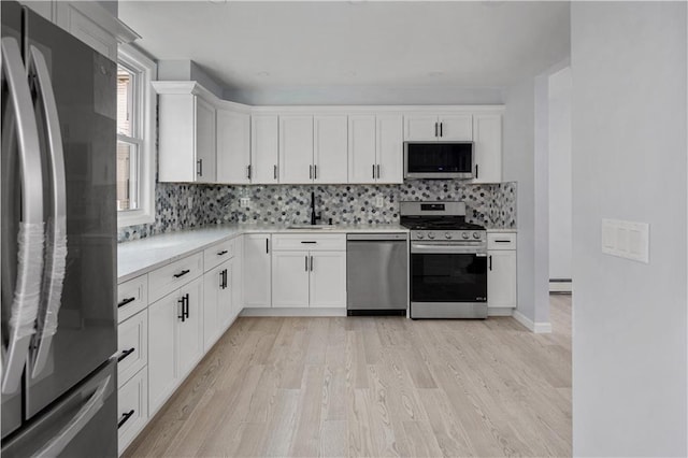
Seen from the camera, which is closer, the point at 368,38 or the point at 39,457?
the point at 39,457

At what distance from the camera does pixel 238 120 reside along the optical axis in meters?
4.55

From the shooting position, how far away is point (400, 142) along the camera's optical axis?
4.62 metres

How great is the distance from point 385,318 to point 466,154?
192 centimetres

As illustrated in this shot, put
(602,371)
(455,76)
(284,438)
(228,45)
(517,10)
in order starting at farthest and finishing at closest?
(455,76), (228,45), (517,10), (284,438), (602,371)

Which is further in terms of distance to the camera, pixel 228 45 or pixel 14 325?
pixel 228 45

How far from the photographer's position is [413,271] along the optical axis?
169 inches

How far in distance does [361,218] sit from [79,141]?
3.87 metres

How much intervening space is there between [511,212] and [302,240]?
216 cm

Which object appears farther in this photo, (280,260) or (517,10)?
(280,260)

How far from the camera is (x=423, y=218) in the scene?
4.87m

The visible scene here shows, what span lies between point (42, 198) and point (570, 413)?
261 centimetres

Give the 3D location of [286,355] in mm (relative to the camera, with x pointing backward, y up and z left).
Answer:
(-3297, -964, 439)

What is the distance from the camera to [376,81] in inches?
176

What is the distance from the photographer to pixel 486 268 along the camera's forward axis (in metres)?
4.29

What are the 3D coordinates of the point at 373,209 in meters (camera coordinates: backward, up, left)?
(-4.95, 0.23, -0.34)

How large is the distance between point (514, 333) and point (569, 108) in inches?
132

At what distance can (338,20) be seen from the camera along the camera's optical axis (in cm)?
299

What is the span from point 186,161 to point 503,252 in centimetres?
317

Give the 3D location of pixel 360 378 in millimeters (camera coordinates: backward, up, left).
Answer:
(-2842, -987, -110)

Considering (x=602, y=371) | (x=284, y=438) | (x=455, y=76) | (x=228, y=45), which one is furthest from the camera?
(x=455, y=76)

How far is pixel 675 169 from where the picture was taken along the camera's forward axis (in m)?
1.20

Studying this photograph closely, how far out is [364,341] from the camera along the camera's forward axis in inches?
143
